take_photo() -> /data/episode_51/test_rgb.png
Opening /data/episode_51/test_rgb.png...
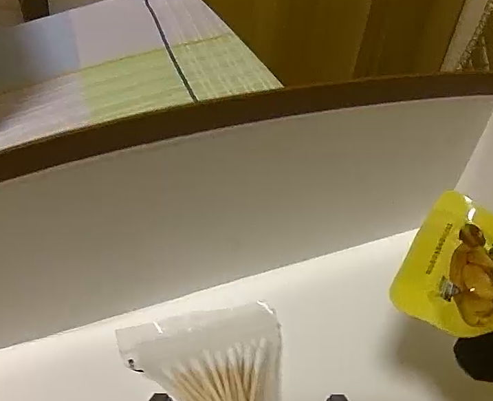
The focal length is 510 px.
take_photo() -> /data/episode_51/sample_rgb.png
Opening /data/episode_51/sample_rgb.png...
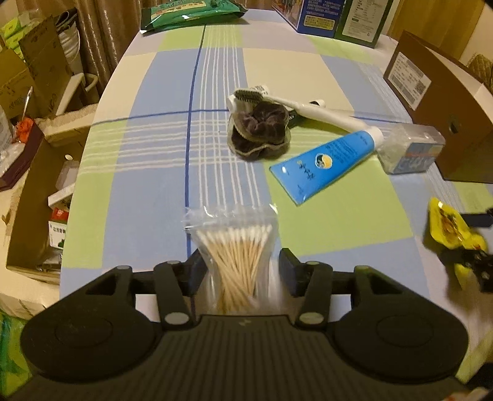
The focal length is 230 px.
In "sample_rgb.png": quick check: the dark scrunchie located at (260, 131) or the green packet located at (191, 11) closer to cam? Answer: the dark scrunchie
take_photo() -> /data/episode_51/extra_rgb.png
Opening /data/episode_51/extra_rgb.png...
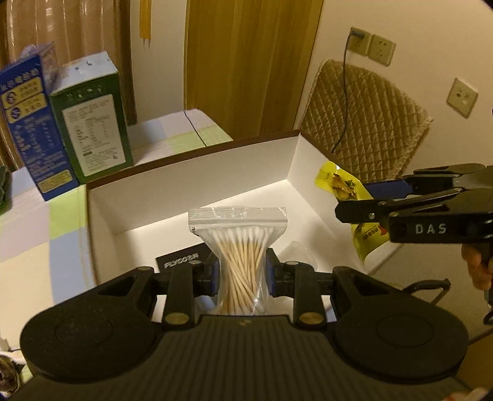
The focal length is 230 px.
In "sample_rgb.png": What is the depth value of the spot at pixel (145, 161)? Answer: approximately 207 mm
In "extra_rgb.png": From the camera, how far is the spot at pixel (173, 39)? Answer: approximately 513 mm
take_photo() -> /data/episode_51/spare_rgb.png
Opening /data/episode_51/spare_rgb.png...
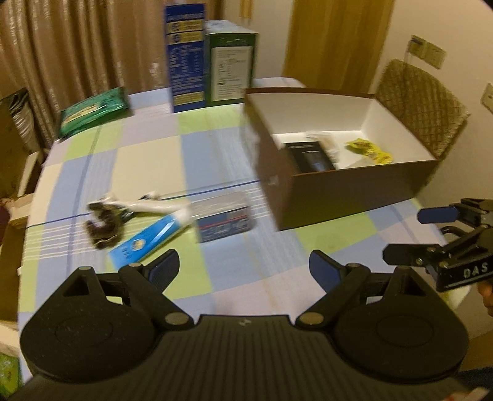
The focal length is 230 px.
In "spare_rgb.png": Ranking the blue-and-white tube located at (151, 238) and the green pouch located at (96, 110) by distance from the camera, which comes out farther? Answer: the green pouch
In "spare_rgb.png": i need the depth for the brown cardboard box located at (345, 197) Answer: approximately 318 mm
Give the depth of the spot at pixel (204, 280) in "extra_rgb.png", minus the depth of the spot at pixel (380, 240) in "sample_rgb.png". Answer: -84 mm
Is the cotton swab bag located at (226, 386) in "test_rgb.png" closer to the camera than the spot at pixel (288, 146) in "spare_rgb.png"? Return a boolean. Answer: true
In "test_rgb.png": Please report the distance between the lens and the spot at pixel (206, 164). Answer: approximately 194 mm
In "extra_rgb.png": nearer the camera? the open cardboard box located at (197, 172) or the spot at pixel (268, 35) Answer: the open cardboard box located at (197, 172)
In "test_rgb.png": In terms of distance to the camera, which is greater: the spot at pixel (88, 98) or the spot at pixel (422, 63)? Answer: the spot at pixel (422, 63)
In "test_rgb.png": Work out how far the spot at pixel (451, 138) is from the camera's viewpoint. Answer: approximately 241 mm
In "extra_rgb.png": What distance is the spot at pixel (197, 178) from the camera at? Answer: approximately 328 mm
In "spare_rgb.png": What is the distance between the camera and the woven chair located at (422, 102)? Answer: approximately 619 mm
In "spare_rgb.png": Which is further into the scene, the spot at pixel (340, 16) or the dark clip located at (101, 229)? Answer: the spot at pixel (340, 16)
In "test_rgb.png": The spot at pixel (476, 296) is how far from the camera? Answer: approximately 158 mm
